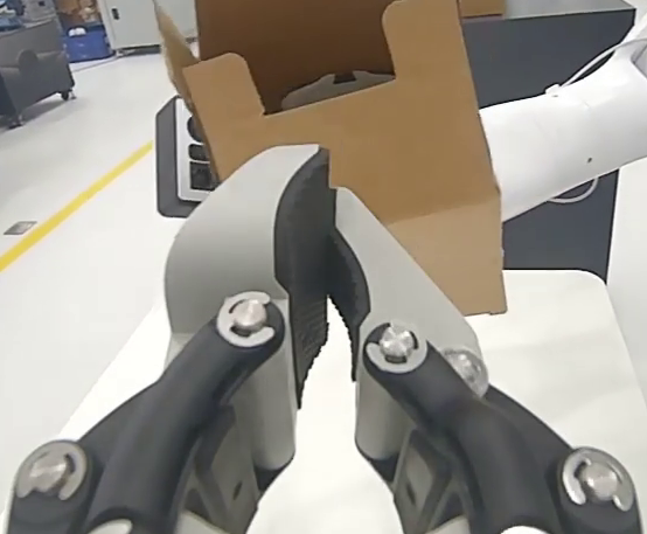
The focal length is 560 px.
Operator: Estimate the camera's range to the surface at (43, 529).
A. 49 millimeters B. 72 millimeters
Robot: B
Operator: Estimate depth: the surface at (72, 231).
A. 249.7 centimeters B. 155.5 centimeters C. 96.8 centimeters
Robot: A
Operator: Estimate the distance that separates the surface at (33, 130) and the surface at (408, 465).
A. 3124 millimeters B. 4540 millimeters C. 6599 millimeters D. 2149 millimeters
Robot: B
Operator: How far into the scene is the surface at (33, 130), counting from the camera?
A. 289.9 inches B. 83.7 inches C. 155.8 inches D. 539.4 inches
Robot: C
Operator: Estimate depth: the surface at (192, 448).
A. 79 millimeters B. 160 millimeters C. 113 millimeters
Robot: A
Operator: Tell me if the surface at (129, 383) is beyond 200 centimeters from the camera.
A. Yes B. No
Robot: B
